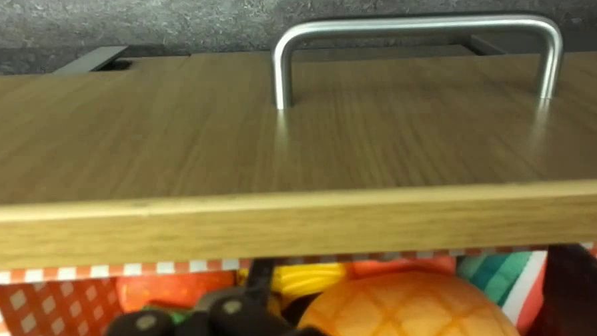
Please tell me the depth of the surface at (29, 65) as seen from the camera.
0.72 m
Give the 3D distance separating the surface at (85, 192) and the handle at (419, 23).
0.12 m
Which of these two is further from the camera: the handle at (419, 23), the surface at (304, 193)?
The handle at (419, 23)
